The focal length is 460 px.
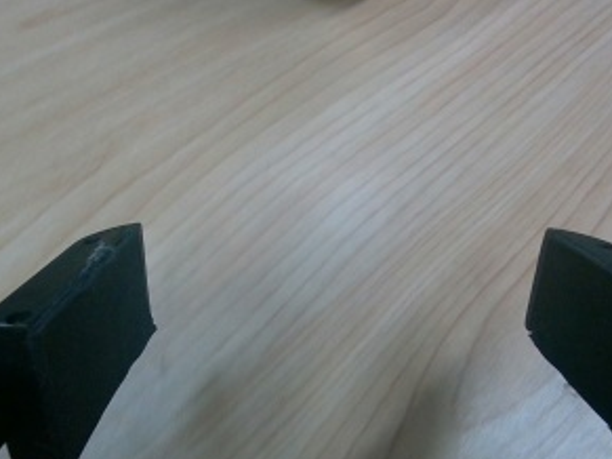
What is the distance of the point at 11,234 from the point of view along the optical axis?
0.14 meters

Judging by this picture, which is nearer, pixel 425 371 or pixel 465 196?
pixel 425 371

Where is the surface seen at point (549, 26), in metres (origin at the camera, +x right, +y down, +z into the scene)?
(0.105, -0.088, 0.199)

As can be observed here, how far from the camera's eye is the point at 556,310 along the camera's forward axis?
0.09 meters

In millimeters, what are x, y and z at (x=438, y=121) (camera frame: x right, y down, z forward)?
(48, -40, 168)

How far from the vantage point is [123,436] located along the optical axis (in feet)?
0.36

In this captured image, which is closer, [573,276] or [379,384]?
[573,276]

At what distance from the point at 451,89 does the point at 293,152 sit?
6.8cm

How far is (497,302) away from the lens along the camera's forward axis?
0.13 meters

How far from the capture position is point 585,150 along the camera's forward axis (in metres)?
0.16

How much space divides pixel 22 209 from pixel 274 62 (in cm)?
10.7

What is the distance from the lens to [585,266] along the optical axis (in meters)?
0.08

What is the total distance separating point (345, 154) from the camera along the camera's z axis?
15.8 centimetres

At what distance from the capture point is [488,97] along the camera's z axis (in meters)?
0.17

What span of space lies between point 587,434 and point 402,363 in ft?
0.15

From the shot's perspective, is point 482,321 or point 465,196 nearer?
point 482,321

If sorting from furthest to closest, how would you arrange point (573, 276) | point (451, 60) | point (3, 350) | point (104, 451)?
1. point (451, 60)
2. point (104, 451)
3. point (573, 276)
4. point (3, 350)

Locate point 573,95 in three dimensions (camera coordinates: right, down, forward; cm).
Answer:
(10.2, -5.1, 17.6)

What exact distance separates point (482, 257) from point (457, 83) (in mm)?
77

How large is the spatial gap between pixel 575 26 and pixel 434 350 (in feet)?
0.54

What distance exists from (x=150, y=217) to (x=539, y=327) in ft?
0.36

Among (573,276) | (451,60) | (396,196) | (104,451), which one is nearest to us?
(573,276)

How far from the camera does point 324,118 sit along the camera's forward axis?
0.17 metres
